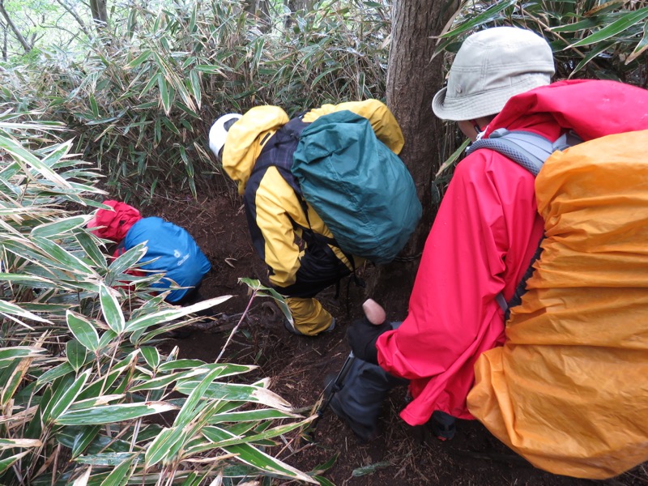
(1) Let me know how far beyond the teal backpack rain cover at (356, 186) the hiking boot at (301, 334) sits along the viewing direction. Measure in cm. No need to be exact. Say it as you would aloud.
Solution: Seventy-two centimetres
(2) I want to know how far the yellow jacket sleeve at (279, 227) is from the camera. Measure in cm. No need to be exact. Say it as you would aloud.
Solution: One hundred thirty-nine centimetres
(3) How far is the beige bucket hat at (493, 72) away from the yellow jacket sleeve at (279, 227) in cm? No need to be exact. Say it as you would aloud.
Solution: Seventy-four centimetres
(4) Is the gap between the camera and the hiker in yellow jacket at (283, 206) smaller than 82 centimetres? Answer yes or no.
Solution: No
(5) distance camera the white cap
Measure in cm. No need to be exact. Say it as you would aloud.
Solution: One hundred fifty-two centimetres
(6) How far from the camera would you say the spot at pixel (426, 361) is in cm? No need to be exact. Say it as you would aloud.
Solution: One hundred centimetres
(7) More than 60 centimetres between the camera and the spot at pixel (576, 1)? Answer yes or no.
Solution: Yes
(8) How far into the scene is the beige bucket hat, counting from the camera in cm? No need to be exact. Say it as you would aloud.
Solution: One hundred four centimetres
